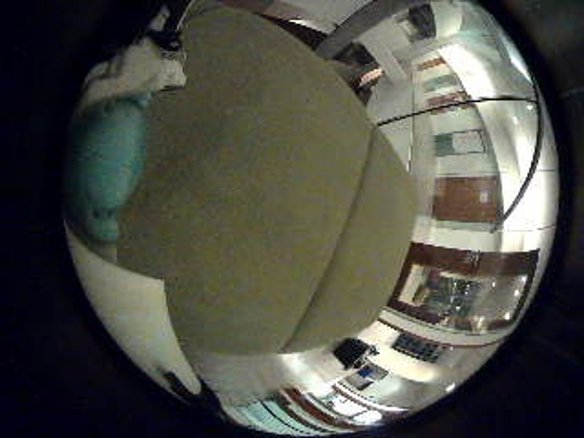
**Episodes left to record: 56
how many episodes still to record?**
56 episodes

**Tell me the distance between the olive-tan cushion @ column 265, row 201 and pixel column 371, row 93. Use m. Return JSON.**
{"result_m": 5.328}

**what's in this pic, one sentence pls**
A fisheye view of a large olive-tan padded-looking surface in a bright indoor room, with a rounded teal object at the left edge.

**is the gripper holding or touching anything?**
I can't make out anything clearly held, and contact isn't clear from this view.

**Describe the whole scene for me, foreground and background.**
A broad olive-tan surface with a seam across it fills the middle of a round fisheye view, with a rounded teal object and some white material along the left. Beyond it, on the right and along the bottom, is a brightly lit indoor space with pale surfaces and brown panels. The corners of the frame are dark.

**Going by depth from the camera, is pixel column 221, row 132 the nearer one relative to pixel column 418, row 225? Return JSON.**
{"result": true}

